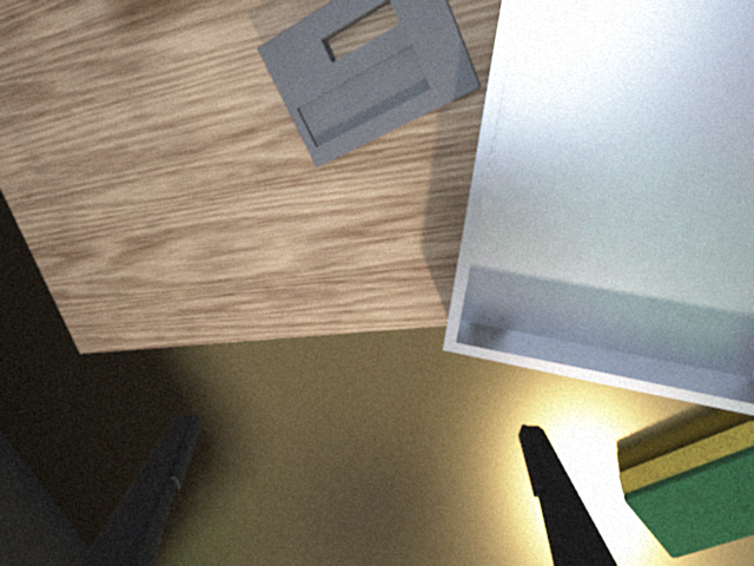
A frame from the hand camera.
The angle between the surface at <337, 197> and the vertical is 90 deg.
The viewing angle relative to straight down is 28 deg.
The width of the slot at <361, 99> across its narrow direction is 0.024 m.
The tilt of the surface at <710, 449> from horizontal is 89 deg.
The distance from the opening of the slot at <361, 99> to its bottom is 0.004 m.
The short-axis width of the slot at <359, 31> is 0.013 m.
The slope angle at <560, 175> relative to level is 0 deg.
